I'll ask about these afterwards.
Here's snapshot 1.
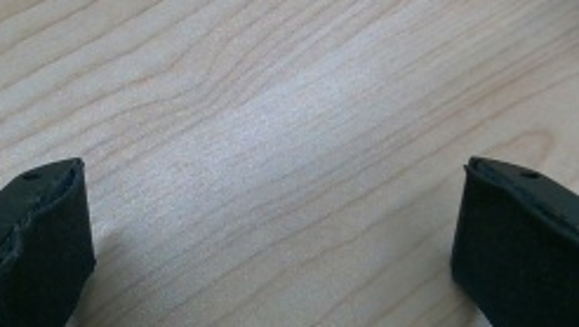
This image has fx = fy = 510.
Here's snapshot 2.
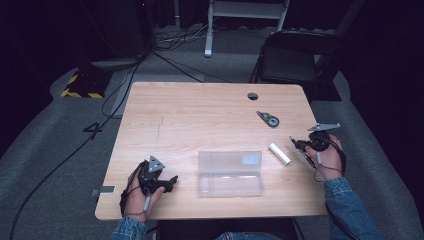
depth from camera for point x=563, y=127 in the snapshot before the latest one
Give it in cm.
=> about 12.9 cm
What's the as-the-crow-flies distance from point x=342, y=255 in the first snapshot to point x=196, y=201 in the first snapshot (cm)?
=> about 3.3 cm
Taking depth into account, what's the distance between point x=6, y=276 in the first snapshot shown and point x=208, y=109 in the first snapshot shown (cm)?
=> about 6.7 cm
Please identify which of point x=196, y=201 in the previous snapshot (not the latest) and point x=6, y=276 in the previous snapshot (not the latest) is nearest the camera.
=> point x=6, y=276 in the previous snapshot (not the latest)
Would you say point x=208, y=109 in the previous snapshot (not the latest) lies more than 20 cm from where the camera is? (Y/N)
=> N
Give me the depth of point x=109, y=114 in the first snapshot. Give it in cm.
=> about 11.8 cm
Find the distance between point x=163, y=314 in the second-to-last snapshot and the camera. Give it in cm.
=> about 9.7 cm
